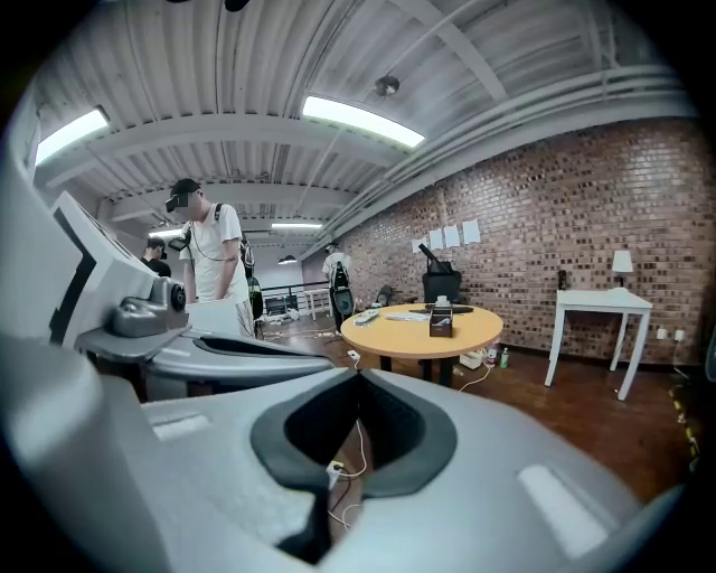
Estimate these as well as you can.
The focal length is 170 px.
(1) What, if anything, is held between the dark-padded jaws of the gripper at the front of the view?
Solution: Nothing
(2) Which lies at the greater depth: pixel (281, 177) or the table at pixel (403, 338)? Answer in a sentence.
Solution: Between pixel (281, 177) and the table at pixel (403, 338), the object deeper in the scene is pixel (281, 177).
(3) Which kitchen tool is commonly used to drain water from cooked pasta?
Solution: A colander
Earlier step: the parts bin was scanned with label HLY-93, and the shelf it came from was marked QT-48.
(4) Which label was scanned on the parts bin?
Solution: The parts bin was scanned with label HLY-93.
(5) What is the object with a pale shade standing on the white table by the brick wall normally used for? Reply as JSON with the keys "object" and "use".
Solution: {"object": "lamp", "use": "giving light"}
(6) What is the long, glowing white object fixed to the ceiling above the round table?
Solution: A ceiling light
